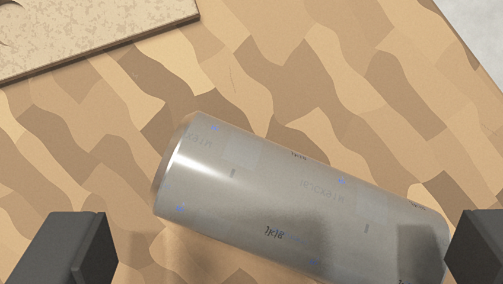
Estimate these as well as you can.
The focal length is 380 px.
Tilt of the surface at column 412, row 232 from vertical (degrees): 50
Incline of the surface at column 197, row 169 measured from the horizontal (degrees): 18
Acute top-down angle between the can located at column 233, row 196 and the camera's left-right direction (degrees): 23
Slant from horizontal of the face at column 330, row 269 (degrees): 27
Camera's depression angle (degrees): 80
